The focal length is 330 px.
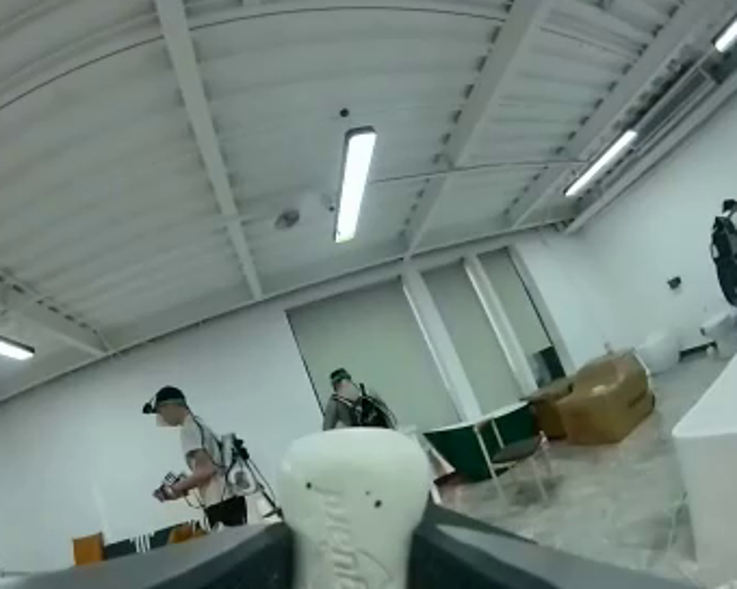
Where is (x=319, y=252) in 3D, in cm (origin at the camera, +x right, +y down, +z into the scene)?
(-50.3, -44.7, 342.4)

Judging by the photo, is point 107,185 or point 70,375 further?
point 70,375

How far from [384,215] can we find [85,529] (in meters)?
4.541

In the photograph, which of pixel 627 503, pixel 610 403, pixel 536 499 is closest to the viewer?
pixel 627 503

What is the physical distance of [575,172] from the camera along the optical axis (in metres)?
3.505

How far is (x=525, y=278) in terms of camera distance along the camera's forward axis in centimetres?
431.1

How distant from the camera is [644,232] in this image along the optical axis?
363.0 cm

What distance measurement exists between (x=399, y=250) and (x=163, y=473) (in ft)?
11.549

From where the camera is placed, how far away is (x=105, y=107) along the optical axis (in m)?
1.228

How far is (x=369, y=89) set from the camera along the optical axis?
1.921 metres

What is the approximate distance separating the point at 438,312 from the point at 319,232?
1.745 meters

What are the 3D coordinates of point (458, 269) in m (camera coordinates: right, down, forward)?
(1.168, -0.342, 4.262)

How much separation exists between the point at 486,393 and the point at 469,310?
1.040m

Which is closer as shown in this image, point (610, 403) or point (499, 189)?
point (610, 403)

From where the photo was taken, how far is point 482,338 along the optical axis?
3890mm

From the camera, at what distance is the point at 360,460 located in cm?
8.8

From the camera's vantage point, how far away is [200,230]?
2320 mm

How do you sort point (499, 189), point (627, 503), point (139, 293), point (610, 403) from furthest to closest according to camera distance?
1. point (499, 189)
2. point (139, 293)
3. point (610, 403)
4. point (627, 503)

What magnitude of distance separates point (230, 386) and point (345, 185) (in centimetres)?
225.5

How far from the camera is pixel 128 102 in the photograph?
1286mm

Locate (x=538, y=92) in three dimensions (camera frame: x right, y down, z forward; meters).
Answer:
(1.365, -1.690, 2.406)

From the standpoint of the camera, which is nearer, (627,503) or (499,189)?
(627,503)

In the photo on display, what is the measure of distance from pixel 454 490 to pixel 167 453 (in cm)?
287.2
